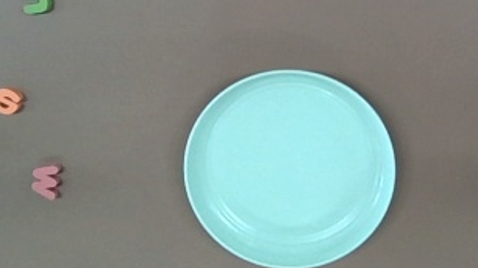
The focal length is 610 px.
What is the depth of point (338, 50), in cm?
56.8
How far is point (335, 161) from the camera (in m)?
0.583
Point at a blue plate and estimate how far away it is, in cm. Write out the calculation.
Pixel: (289, 161)
Edge pixels: (185, 169), (394, 169)
Span in the image = 394 - 185 = 209 px
Real span ≈ 19.7 cm
Depth = focal length * real span / span in the image = 610 * 19.7 / 209 = 57.5 cm
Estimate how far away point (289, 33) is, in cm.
56.6
